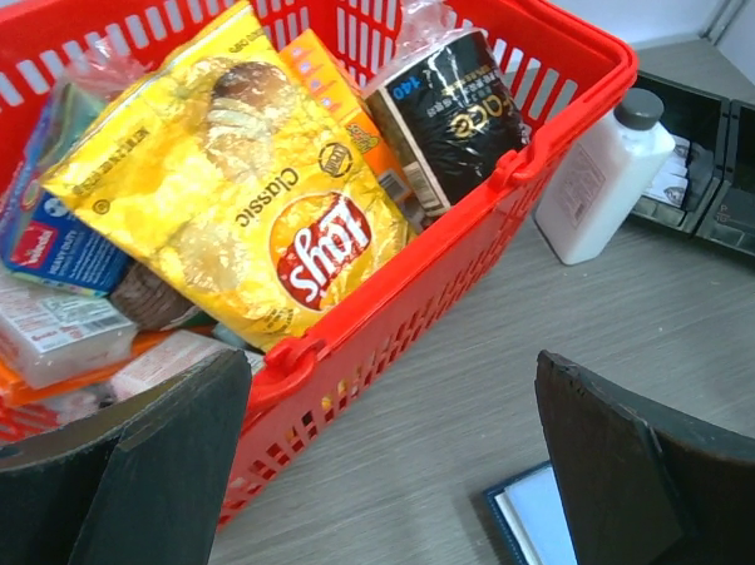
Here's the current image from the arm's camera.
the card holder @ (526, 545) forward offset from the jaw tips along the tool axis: 0.009 m
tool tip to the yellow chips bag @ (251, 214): 0.221 m
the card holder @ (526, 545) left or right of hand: right
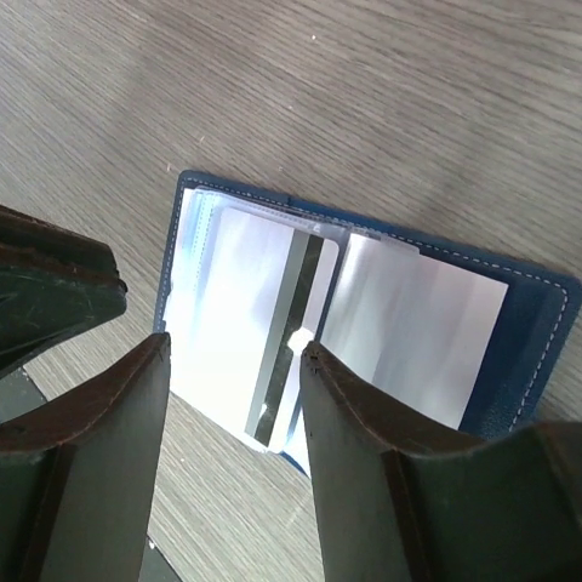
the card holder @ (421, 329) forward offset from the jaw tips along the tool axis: 0.010 m
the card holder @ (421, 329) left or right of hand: right
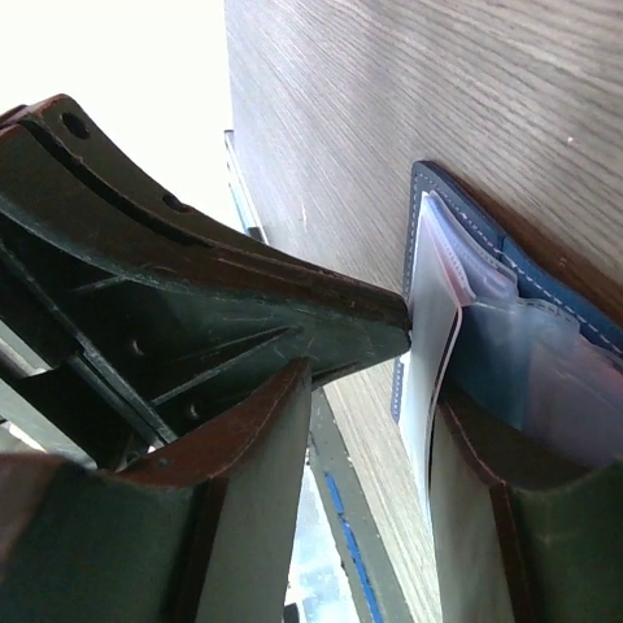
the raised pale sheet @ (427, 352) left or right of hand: right
